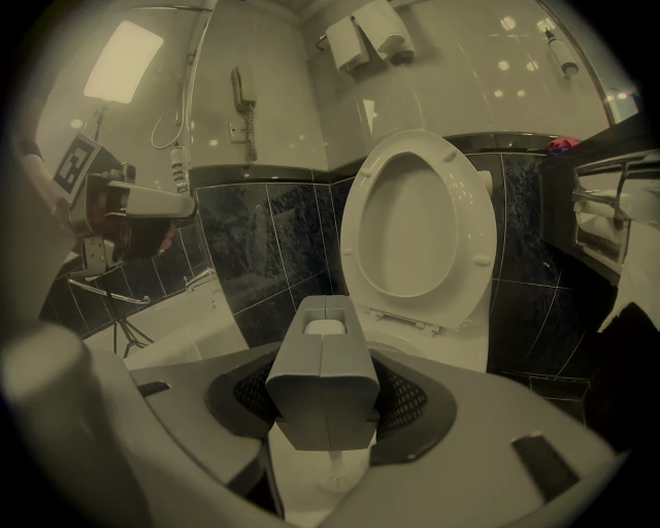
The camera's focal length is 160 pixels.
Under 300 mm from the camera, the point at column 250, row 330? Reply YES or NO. NO.
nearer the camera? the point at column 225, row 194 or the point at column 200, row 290 The point at column 225, row 194.
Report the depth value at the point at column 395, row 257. Approx. 365 mm.
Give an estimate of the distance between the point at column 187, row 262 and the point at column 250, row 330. Approx. 543 mm.
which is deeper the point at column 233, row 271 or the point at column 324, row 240 The point at column 324, row 240.
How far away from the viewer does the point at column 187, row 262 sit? Approx. 634 mm.
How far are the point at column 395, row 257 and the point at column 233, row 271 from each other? Approx. 470 mm.
